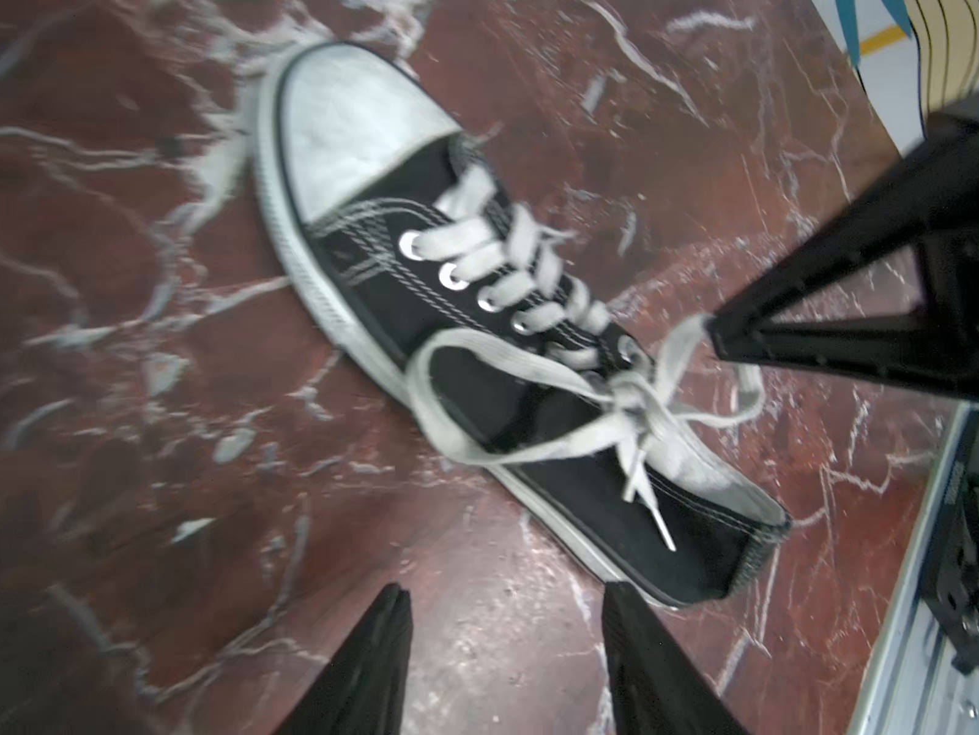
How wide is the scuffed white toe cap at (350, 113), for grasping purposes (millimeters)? About 55 mm.
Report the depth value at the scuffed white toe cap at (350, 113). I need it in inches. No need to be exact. About 6 in.
